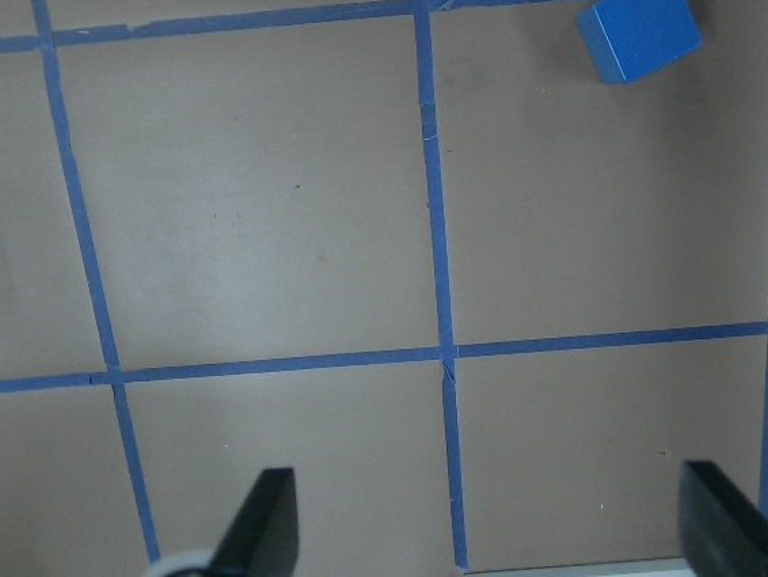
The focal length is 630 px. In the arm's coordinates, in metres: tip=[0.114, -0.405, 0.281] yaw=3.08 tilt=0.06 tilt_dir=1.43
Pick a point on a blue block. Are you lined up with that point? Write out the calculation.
Blue block: at (641, 27)
Where the gripper would land: (456, 262)
Gap right in the picture ≈ 0.105 m
Gap up in the picture ≈ 0.146 m
Picture right, in the arm's axes = (cos(yaw), sin(yaw)) = (cos(3.08), sin(3.08)) = (-0.998, 0.062)
Picture up, in the arm's axes = (-sin(yaw), cos(yaw)) = (-0.062, -0.998)
Move = gap right × picture right + gap up × picture up = 0.105 × (-0.998, 0.062) + 0.146 × (-0.062, -0.998) = (-0.114, -0.139) m
Goal = tip + move = (0.114, -0.405) + (-0.114, -0.139) = (0.000, -0.544) m
Length of the move = √((-0.114)² + (-0.139)²) = 0.180 m
Lined up (within 0.02 m)? 0.180 ≥ 0.02, so no
